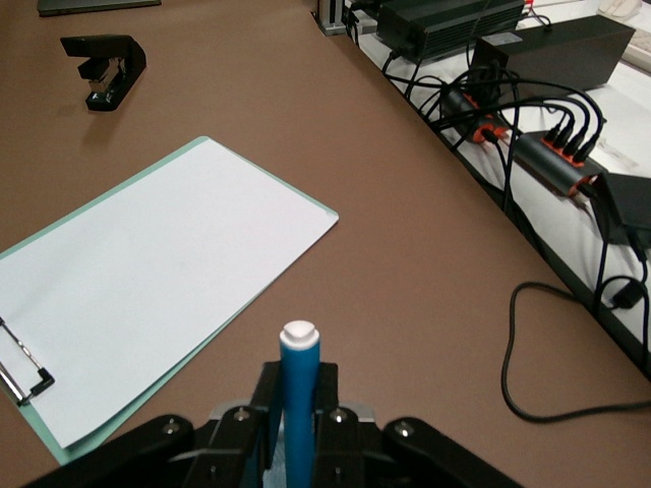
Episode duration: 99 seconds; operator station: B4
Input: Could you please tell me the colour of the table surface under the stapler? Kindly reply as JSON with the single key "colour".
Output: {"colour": "brown"}
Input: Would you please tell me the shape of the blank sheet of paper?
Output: Rectangular
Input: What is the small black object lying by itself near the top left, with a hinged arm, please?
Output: A stapler
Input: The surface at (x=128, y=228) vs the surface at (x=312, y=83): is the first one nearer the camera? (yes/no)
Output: yes
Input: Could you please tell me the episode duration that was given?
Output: 99 seconds
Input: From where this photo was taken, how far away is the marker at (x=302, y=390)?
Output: approx. 15.3 cm
